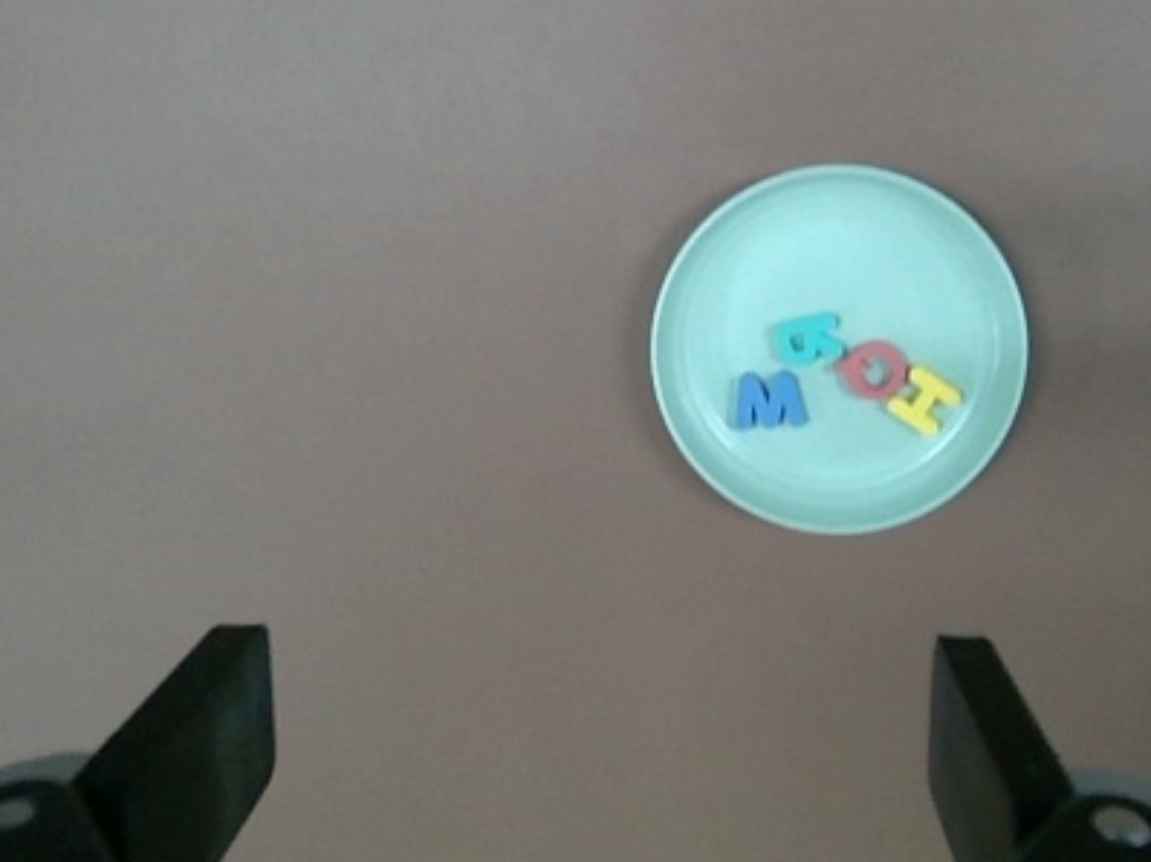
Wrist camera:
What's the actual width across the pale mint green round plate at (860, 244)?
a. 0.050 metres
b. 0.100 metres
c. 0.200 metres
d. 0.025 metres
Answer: c
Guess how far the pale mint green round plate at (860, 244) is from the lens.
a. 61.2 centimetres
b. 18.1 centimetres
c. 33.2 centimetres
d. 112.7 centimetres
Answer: a
